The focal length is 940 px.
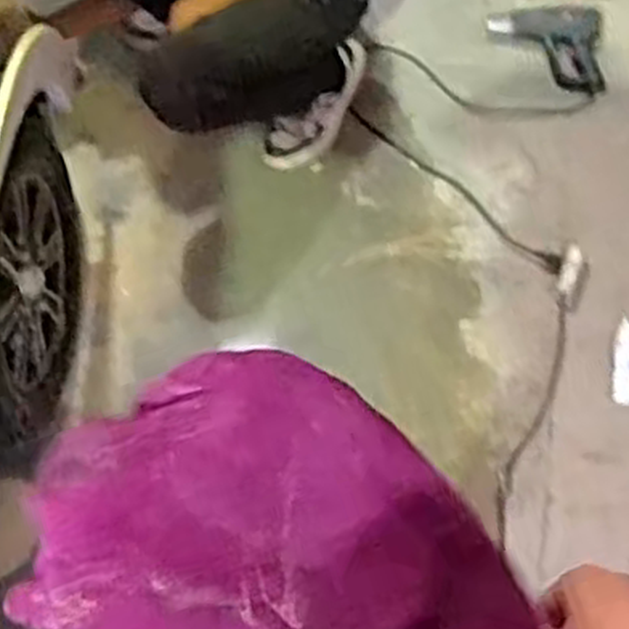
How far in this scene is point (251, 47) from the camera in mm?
1451

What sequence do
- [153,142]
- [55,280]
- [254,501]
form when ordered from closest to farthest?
[254,501] → [55,280] → [153,142]

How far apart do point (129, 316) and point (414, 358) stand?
1.565ft

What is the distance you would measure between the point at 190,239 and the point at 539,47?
0.777m

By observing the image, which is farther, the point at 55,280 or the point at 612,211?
the point at 612,211

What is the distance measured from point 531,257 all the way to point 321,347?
0.398 metres

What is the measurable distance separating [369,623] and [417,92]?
4.613 ft

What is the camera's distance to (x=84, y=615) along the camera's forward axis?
452mm

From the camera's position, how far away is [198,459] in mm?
496

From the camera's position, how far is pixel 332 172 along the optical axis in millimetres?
1699

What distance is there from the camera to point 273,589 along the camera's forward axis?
1.576ft

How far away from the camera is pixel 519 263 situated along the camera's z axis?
1.621m

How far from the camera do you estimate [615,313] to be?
5.136 feet

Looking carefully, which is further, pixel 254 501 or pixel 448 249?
pixel 448 249

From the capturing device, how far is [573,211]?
164.6 centimetres

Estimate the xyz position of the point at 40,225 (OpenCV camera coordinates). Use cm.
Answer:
(-40.6, -13.3, 141.2)

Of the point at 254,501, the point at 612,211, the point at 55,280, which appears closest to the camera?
the point at 254,501

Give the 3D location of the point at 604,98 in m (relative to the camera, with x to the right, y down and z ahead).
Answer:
(0.551, -0.410, 1.755)

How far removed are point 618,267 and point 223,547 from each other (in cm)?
125.7

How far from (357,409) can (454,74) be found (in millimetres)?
1390

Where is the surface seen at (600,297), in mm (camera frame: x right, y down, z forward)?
(486, -29, 1573)

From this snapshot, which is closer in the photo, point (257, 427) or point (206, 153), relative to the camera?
point (257, 427)

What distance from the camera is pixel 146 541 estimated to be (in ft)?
1.523
